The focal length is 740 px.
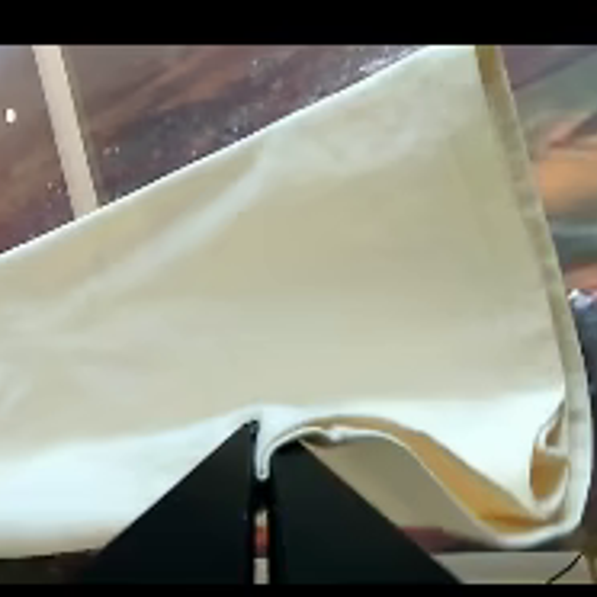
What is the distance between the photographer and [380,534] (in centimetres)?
10.9

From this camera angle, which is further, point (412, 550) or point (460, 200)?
point (460, 200)

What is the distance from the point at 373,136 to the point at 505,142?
0.170 ft

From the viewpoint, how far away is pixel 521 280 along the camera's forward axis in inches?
11.71

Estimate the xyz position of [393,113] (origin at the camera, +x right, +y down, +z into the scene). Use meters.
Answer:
(0.039, -0.076, 0.315)

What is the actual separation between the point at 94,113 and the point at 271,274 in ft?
0.602

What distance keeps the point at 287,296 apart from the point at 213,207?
5.4cm

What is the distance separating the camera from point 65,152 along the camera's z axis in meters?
0.449

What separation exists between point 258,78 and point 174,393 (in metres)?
0.161

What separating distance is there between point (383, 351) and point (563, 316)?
6.9 centimetres

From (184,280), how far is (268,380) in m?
0.062

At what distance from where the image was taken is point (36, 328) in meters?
0.355

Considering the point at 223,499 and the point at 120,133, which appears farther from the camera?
the point at 120,133

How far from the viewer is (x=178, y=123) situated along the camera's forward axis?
0.399 m

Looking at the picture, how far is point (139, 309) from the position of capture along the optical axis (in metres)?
0.340

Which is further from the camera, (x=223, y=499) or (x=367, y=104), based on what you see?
(x=367, y=104)

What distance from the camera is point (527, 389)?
288 mm

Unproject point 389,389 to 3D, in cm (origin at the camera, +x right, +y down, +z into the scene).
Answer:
(3.7, 3.7, 29.6)

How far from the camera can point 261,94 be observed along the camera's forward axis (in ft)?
1.211

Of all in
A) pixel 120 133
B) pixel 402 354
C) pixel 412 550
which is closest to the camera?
pixel 412 550

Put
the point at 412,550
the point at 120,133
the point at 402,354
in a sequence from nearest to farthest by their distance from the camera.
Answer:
the point at 412,550
the point at 402,354
the point at 120,133

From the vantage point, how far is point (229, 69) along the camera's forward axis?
38.0cm

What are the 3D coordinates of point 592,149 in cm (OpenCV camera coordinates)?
(10.9, -5.5, 28.9)
